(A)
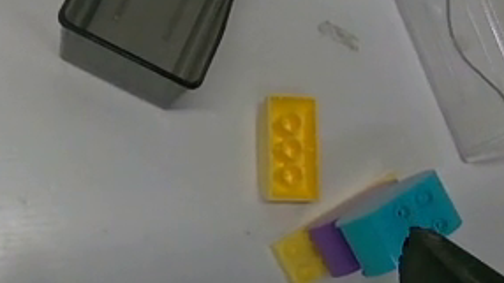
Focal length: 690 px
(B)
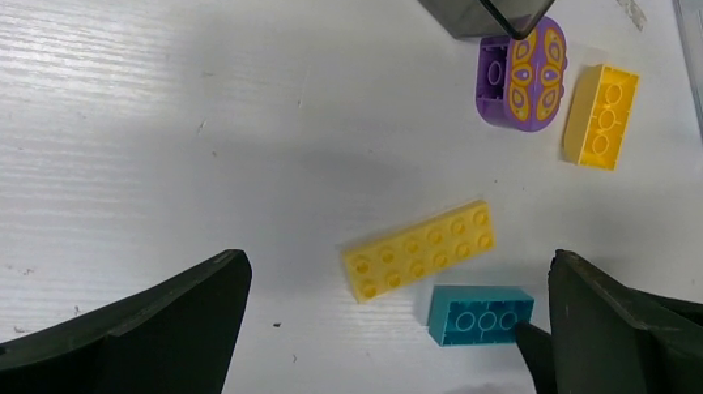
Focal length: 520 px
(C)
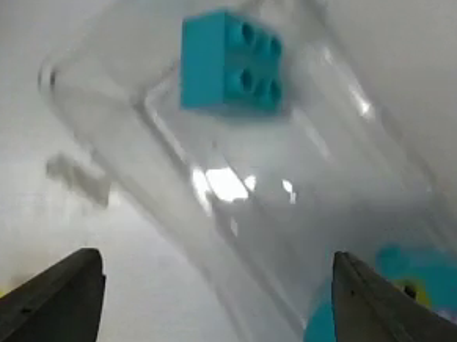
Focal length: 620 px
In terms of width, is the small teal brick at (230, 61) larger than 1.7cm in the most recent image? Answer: Yep
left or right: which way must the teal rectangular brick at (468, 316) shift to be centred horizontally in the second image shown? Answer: Left
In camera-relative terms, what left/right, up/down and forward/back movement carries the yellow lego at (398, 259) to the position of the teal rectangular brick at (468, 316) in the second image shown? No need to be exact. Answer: 4cm right; 4cm down; 2cm forward
